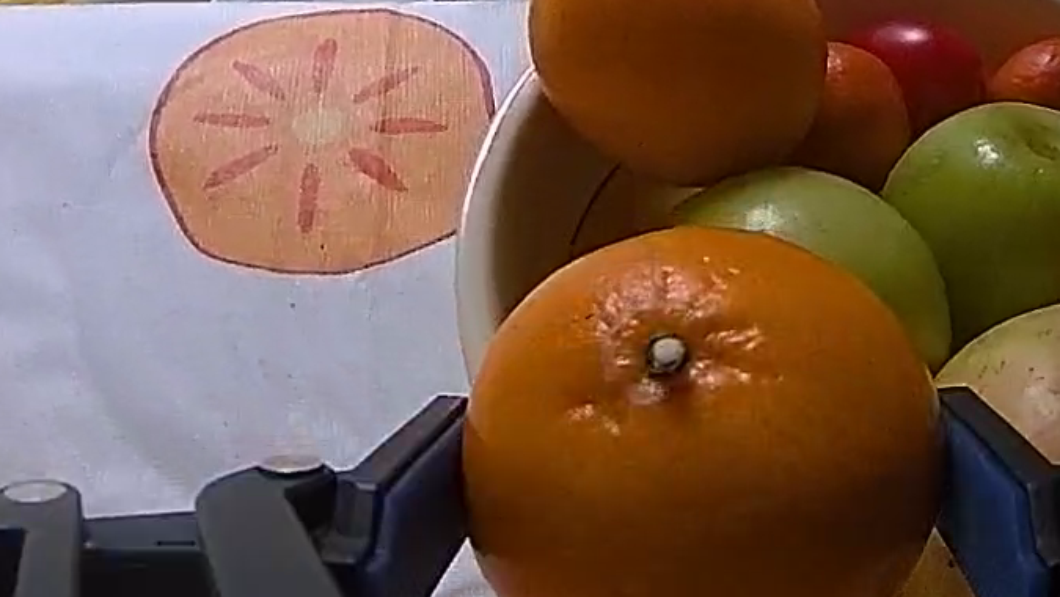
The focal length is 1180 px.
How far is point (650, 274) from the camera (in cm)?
13.3
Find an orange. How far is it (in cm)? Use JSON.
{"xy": [702, 442], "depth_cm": 11.9}
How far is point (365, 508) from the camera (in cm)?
10.7
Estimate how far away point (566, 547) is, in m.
0.120
